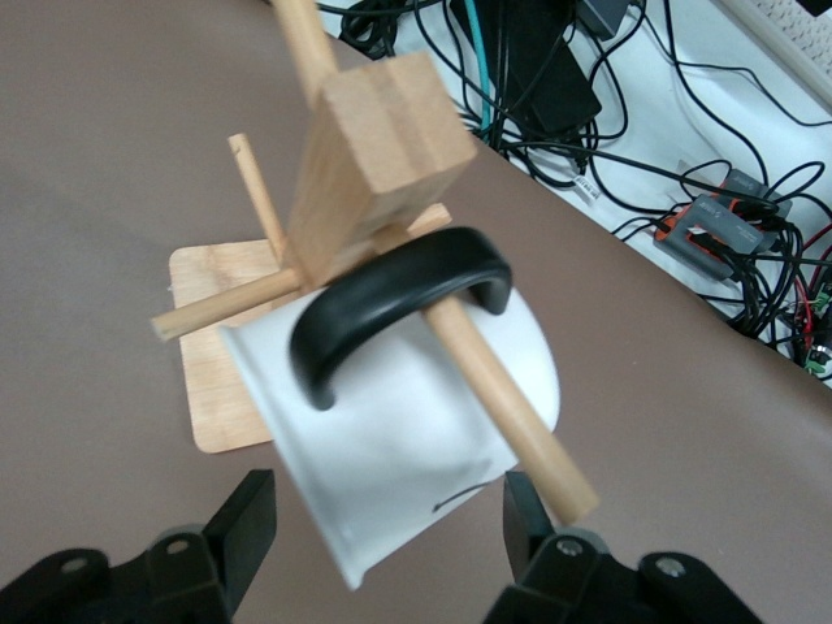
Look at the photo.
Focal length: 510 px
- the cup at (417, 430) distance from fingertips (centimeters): 4.2
